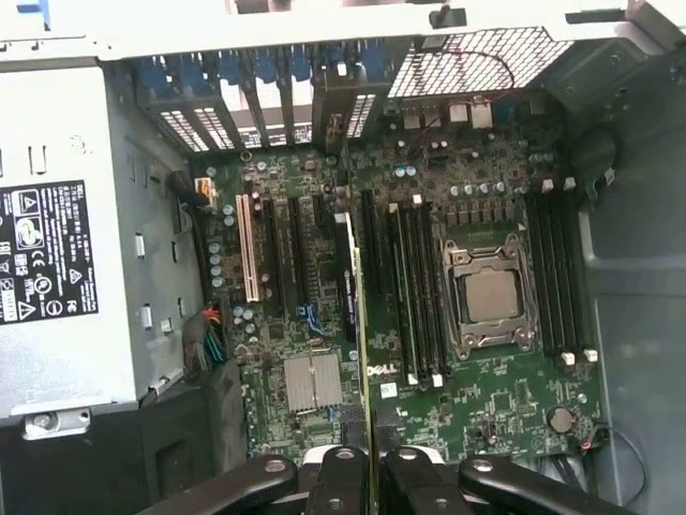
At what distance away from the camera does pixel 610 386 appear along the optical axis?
14.22 inches

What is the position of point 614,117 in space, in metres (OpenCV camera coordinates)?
(0.207, -0.111, 0.319)

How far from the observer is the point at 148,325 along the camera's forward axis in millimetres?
227

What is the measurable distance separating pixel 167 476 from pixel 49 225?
136 mm

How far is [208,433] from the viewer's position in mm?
232

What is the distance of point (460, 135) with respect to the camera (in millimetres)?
366

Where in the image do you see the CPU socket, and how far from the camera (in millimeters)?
(487, 295), 359 millimeters

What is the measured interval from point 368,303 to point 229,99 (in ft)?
0.625

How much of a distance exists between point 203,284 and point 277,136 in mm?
132

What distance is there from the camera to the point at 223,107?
263 millimetres

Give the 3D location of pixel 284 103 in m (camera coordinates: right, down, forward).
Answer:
(-0.036, -0.102, 0.269)

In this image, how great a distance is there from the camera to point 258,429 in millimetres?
347

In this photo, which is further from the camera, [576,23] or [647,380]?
[647,380]

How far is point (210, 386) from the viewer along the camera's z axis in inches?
9.70

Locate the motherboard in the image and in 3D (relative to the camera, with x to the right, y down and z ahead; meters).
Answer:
(503,413), at (0.139, 0.129, 0.363)

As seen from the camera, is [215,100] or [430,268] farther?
[430,268]

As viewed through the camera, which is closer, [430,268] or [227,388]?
[227,388]

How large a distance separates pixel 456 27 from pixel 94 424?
0.861ft

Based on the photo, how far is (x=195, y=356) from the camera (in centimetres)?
27.7
